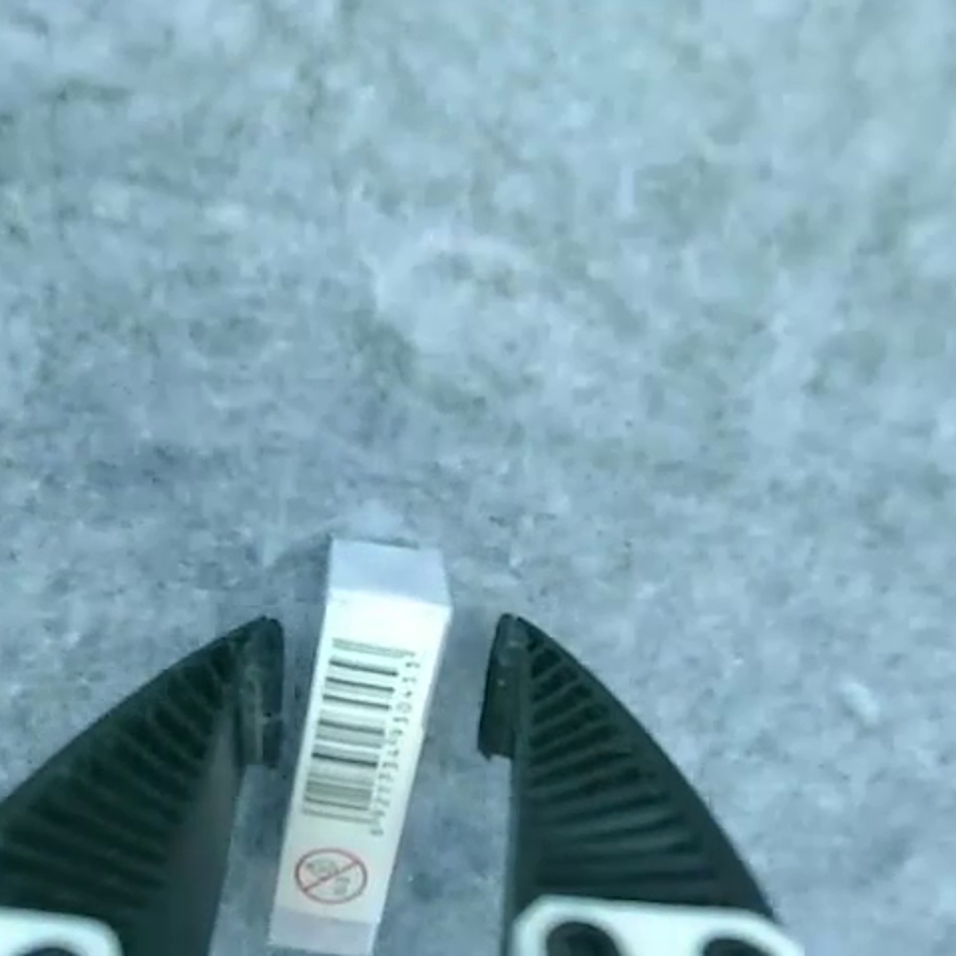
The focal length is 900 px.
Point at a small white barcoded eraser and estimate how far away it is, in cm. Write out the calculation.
Pixel: (365, 765)
Edge pixels: (301, 739), (419, 759)
Size in the image = sqrt((419 - 301)^2 + (759 - 739)^2) = 120 px
True size: about 1.5 cm
Distance from the camera = focal length * true size / size in the image = 900 * 1.5 / 120 = 11.2 cm
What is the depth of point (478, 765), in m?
0.134
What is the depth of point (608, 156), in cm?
10.2
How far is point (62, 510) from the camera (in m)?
0.120
